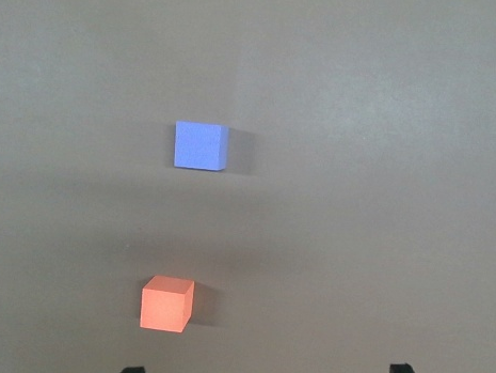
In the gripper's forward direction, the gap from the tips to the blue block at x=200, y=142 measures 0.406 m.
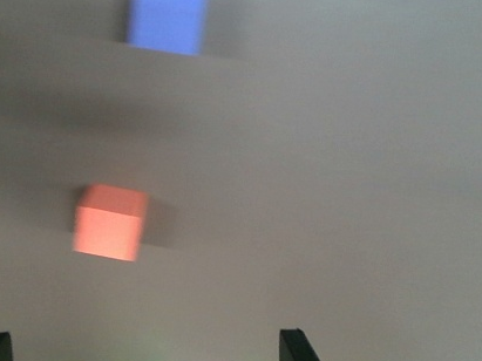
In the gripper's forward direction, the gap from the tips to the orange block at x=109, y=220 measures 0.344 m.
